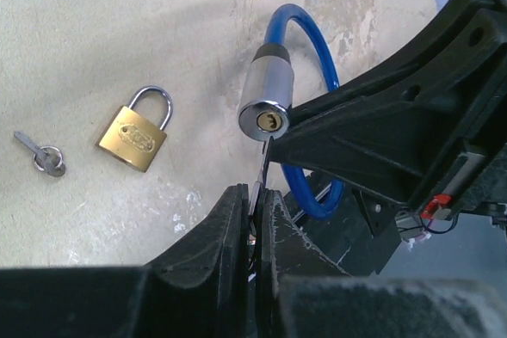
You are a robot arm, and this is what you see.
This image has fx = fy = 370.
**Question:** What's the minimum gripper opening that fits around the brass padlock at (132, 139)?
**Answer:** approx. 3.5 cm

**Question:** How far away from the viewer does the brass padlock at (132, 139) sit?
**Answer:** approx. 24.2 cm

